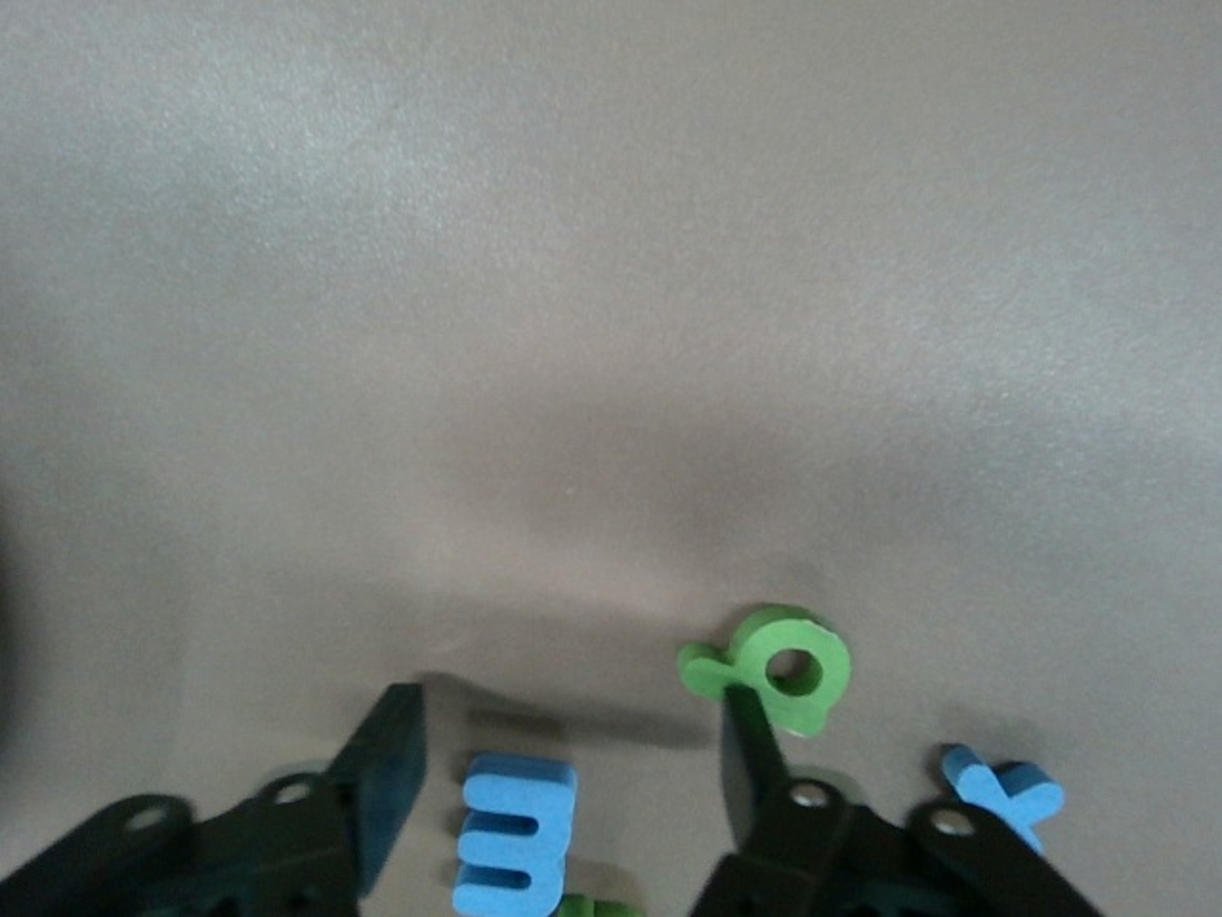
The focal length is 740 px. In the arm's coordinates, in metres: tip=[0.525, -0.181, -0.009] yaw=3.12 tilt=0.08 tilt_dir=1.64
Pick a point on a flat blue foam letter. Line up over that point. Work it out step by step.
Flat blue foam letter: pixel (512, 843)
Going straight down, the gripper lands at: (570, 746)
Gap right in the image ≈ -0.013 m
Gap up in the image ≈ -0.018 m
Image right, in the arm's axes = (cos(yaw), sin(yaw)) = (cos(3.12), sin(3.12)) = (-1.000, 0.022)
Image up, in the arm's axes = (-sin(yaw), cos(yaw)) = (-0.022, -1.000)
Move = gap right × image right + gap up × image up = -0.013 × (-1.000, 0.022) + (-0.018) × (-0.022, -1.000) = (0.013, 0.018) m
Goal = tip + move = (0.525, -0.181) + (0.013, 0.018) = (0.538, -0.163) m
Distance to move = √(0.013² + 0.018²) = 0.022 m
Lined up already (within 0.02 m)? 0.022 ≥ 0.02, so no
